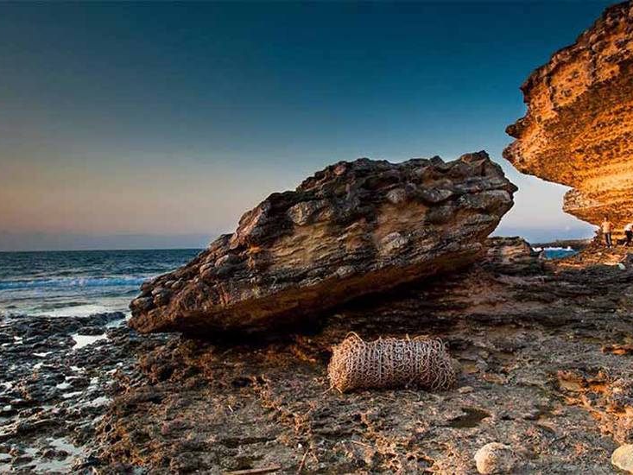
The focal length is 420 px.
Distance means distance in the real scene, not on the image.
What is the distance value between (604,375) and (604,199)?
10.6 meters

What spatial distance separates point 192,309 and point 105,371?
2938 mm

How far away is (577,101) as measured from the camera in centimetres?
1234

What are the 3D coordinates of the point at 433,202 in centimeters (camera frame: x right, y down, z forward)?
(261, -78, 931)

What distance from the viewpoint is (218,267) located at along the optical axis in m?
9.15

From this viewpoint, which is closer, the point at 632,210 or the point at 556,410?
the point at 556,410

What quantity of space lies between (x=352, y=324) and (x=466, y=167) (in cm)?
474

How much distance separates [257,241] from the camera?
29.5ft

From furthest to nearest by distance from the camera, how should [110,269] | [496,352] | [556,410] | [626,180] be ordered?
[110,269] → [626,180] → [496,352] → [556,410]

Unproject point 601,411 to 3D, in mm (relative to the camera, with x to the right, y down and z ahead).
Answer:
(3859, 2357, 5691)

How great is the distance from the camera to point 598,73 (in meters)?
11.3

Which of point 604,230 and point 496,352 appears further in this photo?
point 604,230

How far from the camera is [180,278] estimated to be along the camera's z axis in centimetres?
1012

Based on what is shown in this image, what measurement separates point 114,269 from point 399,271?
52854 millimetres

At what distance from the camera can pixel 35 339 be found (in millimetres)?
13426

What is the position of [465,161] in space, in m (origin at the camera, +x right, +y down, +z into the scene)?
(3.83, -1.97, 10.82)

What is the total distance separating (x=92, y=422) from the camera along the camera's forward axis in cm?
684

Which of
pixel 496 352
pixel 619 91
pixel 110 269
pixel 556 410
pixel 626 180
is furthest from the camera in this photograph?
pixel 110 269

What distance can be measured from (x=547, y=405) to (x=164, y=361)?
7.85 m

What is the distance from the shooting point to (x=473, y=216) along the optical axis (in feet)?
31.2

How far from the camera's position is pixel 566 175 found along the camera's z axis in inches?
635

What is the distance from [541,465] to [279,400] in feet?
12.8

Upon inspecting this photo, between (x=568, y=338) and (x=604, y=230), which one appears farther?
(x=604, y=230)
